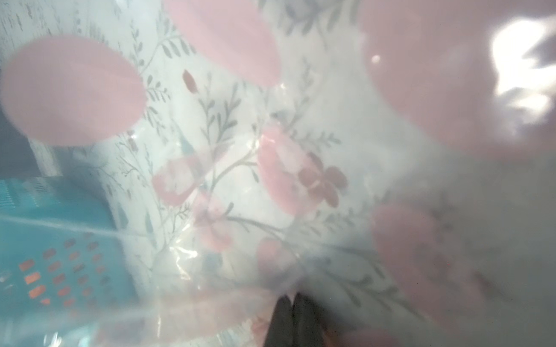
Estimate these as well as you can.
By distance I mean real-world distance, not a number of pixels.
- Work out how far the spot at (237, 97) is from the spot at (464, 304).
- 7.8cm
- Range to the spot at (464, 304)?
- 5.8cm
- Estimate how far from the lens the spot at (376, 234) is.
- 6.9cm
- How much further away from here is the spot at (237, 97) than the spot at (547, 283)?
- 4.5cm
